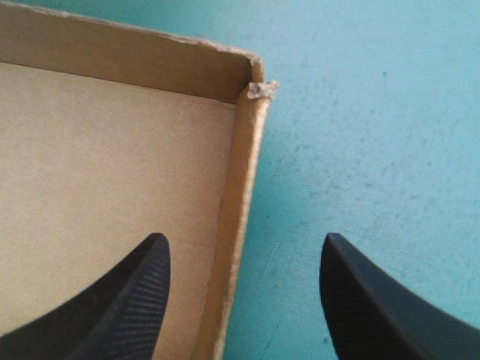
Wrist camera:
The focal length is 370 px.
Shift needed to aim at the box at (132,125), excluding any forward motion?
a) right by 6.9 cm, up by 1.2 cm b) left by 6.9 cm, up by 1.2 cm
b) left by 6.9 cm, up by 1.2 cm

What's the approach distance from the fingertips to the box at (132,125)?
a) 28.8 cm b) 8.2 cm c) 18.9 cm d) 12.4 cm
d) 12.4 cm

